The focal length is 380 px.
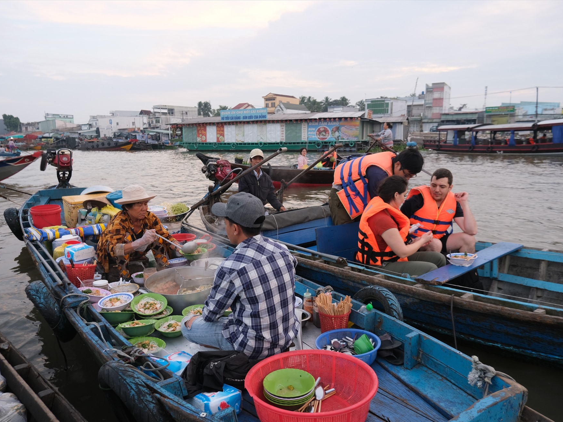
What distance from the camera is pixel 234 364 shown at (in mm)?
2347

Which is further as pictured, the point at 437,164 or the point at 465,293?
the point at 437,164

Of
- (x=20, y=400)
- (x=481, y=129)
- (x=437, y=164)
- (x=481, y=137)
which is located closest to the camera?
(x=20, y=400)

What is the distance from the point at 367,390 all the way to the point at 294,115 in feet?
117

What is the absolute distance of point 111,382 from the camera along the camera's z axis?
254cm

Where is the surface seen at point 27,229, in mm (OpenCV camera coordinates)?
(-3962, 283, 5774)

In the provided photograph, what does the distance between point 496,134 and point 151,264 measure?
3236 centimetres

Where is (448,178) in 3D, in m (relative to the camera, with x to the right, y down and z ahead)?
(1.91, -0.37, 4.37)

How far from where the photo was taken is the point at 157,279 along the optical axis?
13.3ft

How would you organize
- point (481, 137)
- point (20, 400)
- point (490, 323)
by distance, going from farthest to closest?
point (481, 137) → point (490, 323) → point (20, 400)

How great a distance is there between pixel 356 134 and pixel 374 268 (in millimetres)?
30729

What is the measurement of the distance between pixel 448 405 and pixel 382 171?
112 inches

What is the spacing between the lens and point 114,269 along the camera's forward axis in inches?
173

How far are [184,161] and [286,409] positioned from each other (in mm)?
29440

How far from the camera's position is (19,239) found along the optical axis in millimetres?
8094

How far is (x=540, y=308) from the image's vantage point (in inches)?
138

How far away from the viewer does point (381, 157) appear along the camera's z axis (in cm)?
478

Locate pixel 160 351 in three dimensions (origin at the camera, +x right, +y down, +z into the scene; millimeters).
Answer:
(-986, 1144, 3053)

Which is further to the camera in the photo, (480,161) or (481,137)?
(481,137)

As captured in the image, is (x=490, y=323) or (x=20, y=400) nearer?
(x=20, y=400)

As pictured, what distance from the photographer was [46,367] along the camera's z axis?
4.31 meters

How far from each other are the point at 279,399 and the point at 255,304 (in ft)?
1.76

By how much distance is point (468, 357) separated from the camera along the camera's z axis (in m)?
2.54
